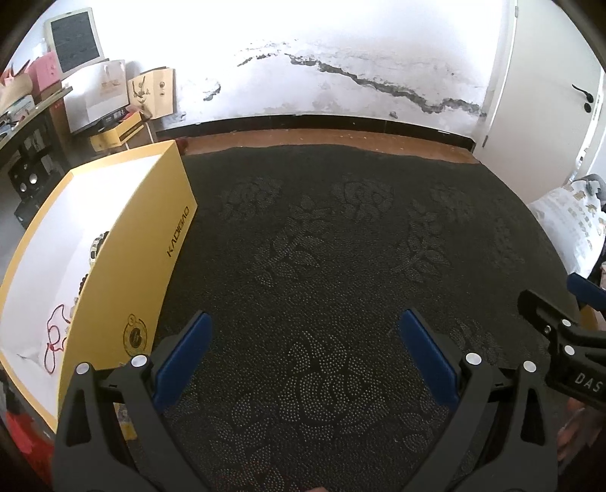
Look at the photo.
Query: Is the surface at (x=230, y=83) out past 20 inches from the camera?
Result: Yep.
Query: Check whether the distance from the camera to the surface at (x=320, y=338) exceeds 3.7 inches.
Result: Yep.
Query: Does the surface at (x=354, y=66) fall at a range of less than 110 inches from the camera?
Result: Yep.
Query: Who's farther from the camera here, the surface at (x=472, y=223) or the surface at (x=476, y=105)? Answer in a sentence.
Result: Between the surface at (x=472, y=223) and the surface at (x=476, y=105), the one lying at greater depth is the surface at (x=476, y=105).
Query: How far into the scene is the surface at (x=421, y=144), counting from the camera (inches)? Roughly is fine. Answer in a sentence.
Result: By my estimate, the surface at (x=421, y=144) is 54 inches from the camera.
